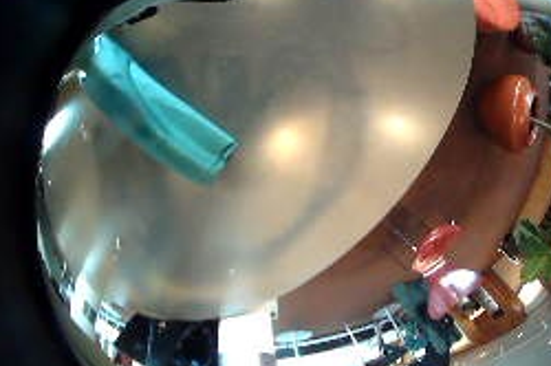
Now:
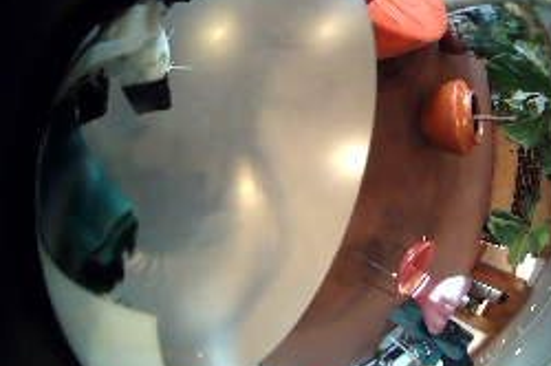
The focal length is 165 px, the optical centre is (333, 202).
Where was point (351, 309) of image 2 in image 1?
[361, 271]
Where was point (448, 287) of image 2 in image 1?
[459, 278]
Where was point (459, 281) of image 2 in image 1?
[471, 276]
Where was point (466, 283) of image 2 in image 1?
[476, 280]
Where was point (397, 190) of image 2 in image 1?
[439, 167]
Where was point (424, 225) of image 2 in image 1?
[454, 210]
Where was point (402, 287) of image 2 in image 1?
[418, 263]
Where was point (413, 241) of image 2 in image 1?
[439, 222]
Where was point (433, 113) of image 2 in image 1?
[492, 101]
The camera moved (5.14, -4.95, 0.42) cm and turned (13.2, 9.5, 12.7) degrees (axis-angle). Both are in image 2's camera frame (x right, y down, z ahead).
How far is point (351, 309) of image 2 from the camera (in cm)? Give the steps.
In image 1: (361, 271)
Lens distortion: too large to triangulate
Depth ~ 144.8 cm
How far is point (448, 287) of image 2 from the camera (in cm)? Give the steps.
In image 1: (459, 278)
Lens distortion: too large to triangulate
Depth ~ 100.3 cm
